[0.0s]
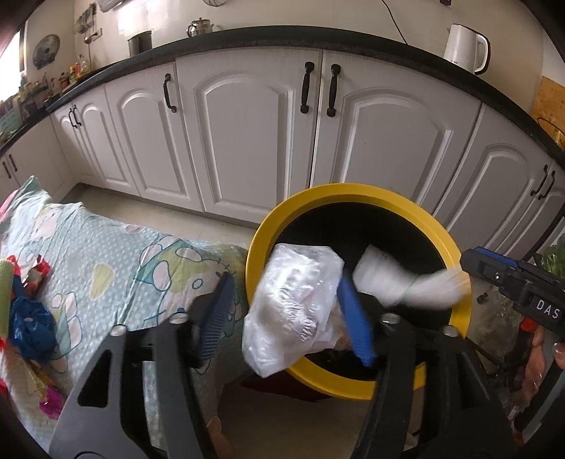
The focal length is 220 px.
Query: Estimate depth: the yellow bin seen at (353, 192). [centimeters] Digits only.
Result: 29.6
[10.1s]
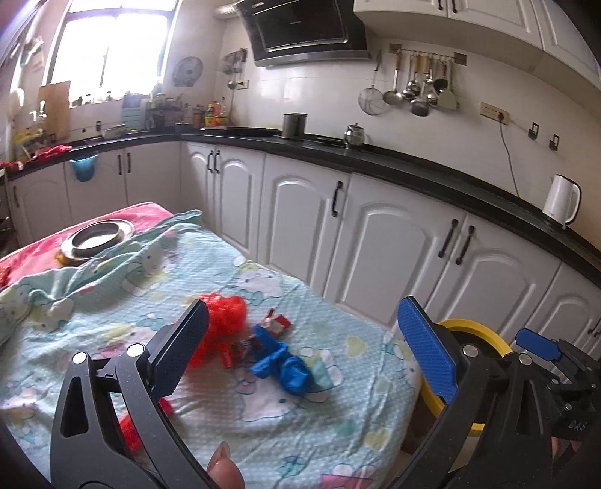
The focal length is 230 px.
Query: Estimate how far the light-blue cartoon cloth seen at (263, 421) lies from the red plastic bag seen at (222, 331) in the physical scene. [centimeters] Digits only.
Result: 11.4
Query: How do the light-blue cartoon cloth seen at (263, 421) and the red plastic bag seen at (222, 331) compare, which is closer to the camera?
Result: light-blue cartoon cloth
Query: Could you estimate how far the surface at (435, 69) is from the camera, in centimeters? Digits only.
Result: 79.4
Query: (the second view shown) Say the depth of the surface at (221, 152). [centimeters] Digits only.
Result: 111.2
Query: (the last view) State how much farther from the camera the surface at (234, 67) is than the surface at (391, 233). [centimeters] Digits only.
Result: 86.5
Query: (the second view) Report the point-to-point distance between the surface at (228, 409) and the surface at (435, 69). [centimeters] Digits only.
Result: 143.9
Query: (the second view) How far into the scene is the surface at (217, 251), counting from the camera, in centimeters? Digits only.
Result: 42.8
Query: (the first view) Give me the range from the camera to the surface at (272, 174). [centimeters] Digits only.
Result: 62.9
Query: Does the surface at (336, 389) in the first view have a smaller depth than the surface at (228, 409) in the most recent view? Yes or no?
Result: Yes
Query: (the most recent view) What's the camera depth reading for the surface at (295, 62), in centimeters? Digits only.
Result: 125.6
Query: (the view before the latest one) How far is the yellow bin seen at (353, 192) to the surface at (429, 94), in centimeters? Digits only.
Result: 33.2
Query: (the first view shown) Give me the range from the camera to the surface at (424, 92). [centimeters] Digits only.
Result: 33.5
